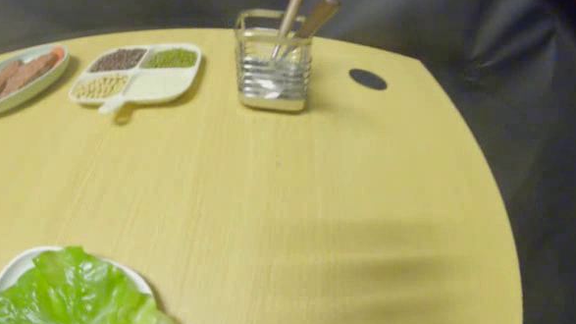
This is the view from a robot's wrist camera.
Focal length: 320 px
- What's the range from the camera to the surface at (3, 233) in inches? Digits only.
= 7.9
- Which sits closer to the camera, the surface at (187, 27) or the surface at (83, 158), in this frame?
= surface at (83, 158)
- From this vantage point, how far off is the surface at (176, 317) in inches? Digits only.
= 7.1
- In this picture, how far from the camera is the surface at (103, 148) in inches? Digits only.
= 11.4
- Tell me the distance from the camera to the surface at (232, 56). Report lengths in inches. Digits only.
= 18.0
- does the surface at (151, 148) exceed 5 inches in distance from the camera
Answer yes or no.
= Yes.
